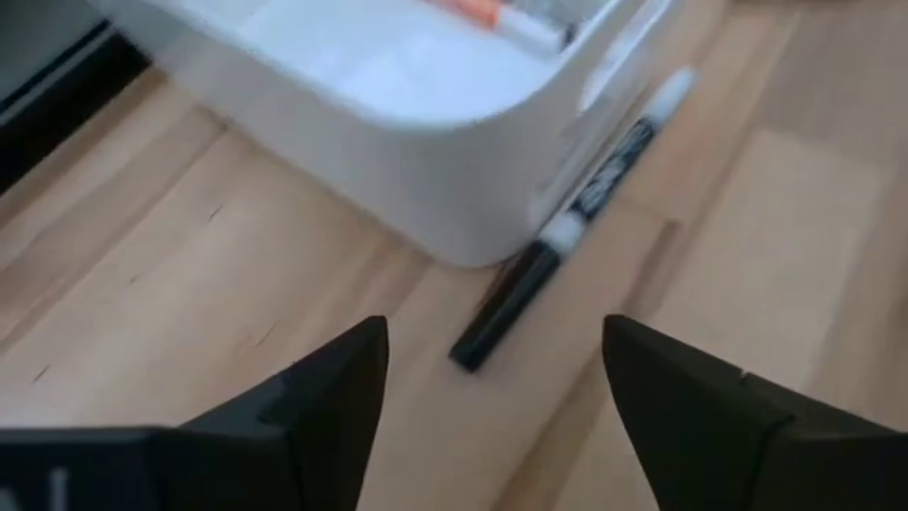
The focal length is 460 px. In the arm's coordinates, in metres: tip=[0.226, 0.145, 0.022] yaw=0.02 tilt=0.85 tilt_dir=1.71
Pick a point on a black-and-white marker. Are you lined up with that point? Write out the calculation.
Black-and-white marker: at (569, 226)
Where the gripper would land if lowered vertically: (506, 374)
Offset right in the picture ≈ 0.023 m
Offset up in the picture ≈ 0.046 m
Picture right, in the arm's axes = (cos(yaw), sin(yaw)) = (cos(0.02), sin(0.02)) = (1.000, 0.020)
Picture up, in the arm's axes = (-sin(yaw), cos(yaw)) = (-0.020, 1.000)
Move = offset right × picture right + offset up × picture up = 0.023 × (1.000, 0.020) + 0.046 × (-0.020, 1.000) = (0.022, 0.046) m
New position = tip + move = (0.226, 0.145) + (0.022, 0.046) = (0.248, 0.191) m
Length of the move = √(0.022² + 0.046²) = 0.051 m
Lined up (within 0.02 m)? 0.051 ≥ 0.02, so no
